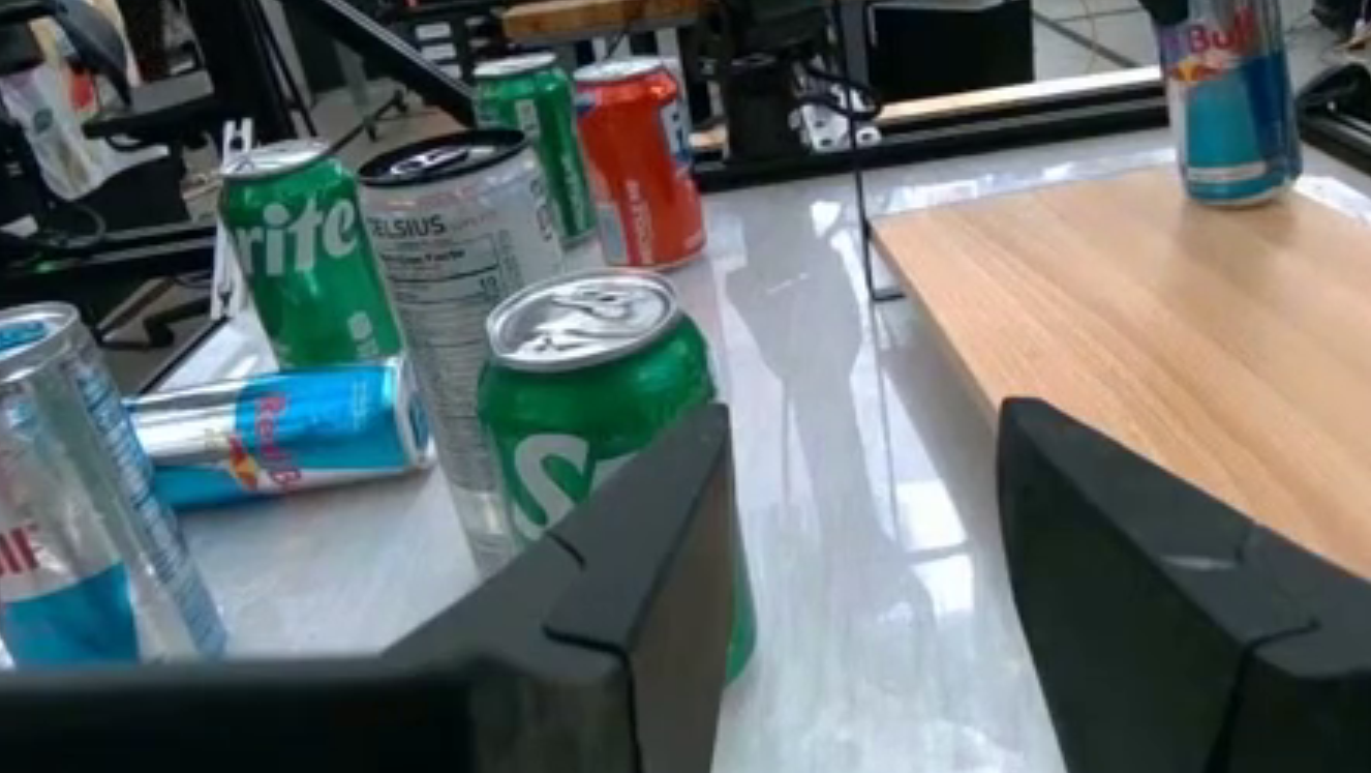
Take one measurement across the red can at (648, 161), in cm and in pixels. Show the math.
Actual size ≈ 6.2 cm
Edge pixels: (588, 171), (689, 155)
Size in the image = √((689 − 588)² + (171 − 155)²) = 102 px
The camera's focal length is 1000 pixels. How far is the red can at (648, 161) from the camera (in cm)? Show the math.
Distance = focal length × actual size / size in the image = 1000 × 6.2 / 102 = 60.8 cm
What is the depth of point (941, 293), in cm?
42.2
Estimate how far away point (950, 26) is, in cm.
291.3
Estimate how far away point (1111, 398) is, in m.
0.33
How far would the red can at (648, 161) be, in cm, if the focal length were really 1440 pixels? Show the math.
Distance = focal length × actual size / size in the image = 1440 × 6.2 / 102 = 87.5 cm
